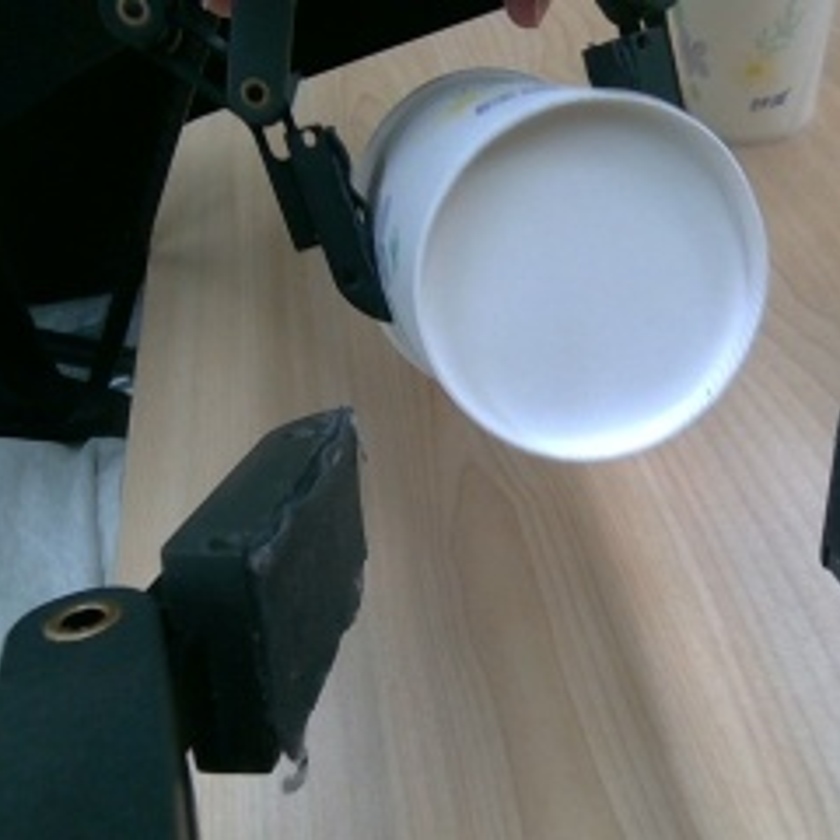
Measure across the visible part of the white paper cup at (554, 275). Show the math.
Actual size ~ 5.2 cm
Endpoints: (523, 445), (589, 94)
Apparent size = sqrt((589 - 523)**2 + (445 - 94)**2) = 357 px
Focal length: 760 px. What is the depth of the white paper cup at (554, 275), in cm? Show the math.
Depth = focal length * actual size / apparent size = 760 * 5.2 / 357 = 11.1 cm
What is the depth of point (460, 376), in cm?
11.5
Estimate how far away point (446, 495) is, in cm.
24.5
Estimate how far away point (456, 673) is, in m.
0.208
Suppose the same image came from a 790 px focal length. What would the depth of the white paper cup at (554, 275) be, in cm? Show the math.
Depth = focal length * actual size / apparent size = 790 * 5.2 / 357 = 11.5 cm
